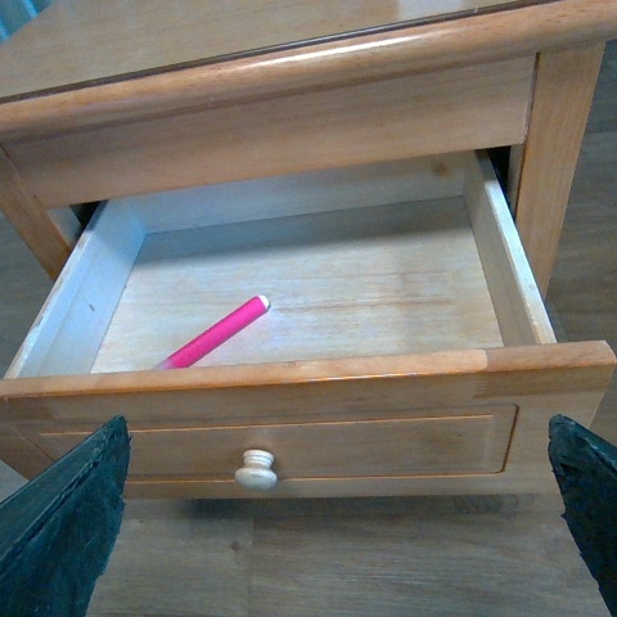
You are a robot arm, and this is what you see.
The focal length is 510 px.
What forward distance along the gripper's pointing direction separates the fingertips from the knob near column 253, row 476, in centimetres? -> Approx. 13.3 centimetres.
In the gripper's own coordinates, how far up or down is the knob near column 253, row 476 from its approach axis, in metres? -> Shift 0.159 metres down.
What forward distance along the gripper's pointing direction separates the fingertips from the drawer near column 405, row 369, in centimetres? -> Approx. 12.3 centimetres.
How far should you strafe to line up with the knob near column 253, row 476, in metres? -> Probably 0.028 metres left.
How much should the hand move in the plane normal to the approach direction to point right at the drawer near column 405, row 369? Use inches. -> Shift 1.9 inches right and 3.0 inches down.
